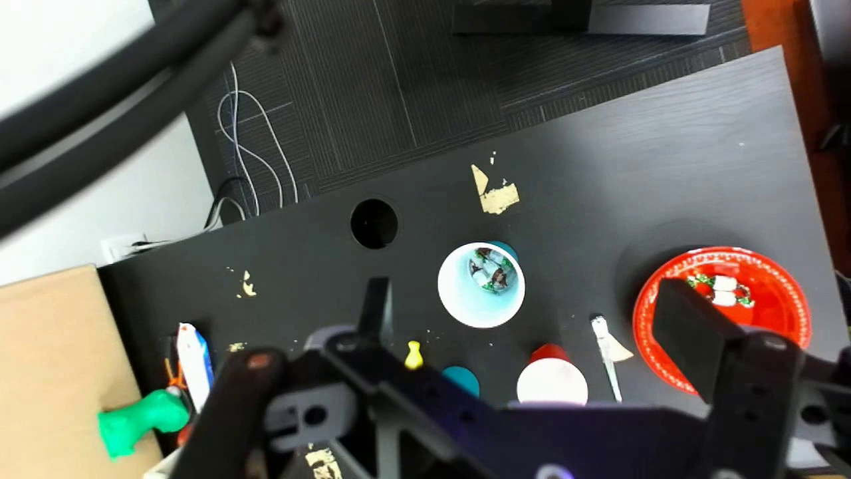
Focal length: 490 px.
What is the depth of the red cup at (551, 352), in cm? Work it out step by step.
True span: about 4.1 cm
Edges: (532, 354), (565, 352)
Span in the image = sqrt((565 - 532)^2 + (354 - 352)^2) = 33 px
Distance = focal length * true span / span in the image = 490 * 4.1 / 33 = 60.9 cm
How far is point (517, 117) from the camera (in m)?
1.340
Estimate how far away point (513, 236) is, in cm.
64.6
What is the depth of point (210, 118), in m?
1.594
